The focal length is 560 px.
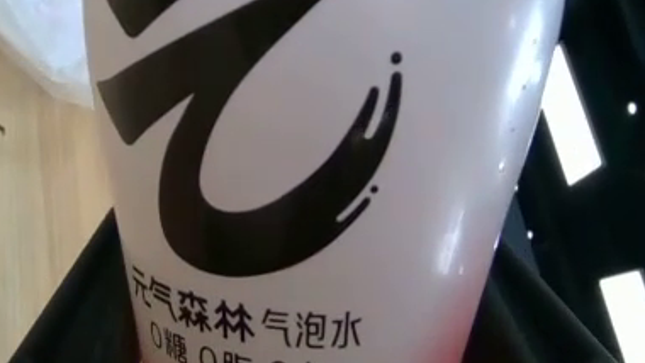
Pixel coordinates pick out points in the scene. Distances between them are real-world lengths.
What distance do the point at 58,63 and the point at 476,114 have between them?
0.158 metres

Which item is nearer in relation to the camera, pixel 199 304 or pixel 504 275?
pixel 199 304

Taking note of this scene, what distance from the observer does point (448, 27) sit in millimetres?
61

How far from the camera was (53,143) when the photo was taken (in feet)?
0.878

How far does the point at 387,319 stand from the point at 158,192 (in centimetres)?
3.4

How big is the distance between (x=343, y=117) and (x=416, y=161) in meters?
0.010

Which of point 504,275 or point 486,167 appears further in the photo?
point 504,275

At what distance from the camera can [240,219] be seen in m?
0.066

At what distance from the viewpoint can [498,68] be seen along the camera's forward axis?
2.57 inches

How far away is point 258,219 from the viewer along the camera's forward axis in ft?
0.217

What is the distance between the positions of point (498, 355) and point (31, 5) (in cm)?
17.8

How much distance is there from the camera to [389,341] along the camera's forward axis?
74mm

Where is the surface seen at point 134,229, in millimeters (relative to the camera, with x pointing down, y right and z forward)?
(6, -25, 72)

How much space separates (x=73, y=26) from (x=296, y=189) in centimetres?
17.9

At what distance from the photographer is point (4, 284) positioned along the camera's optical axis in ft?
0.633

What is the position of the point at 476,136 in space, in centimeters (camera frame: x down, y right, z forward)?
(-0.5, 1.7, 6.8)

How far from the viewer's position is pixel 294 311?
7.0 cm

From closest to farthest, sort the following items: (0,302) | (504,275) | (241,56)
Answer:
(241,56)
(504,275)
(0,302)

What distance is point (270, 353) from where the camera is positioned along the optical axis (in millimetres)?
73

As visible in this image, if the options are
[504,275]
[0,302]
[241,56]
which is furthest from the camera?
[0,302]

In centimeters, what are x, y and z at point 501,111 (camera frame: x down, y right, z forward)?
(-0.8, 2.0, 6.8)
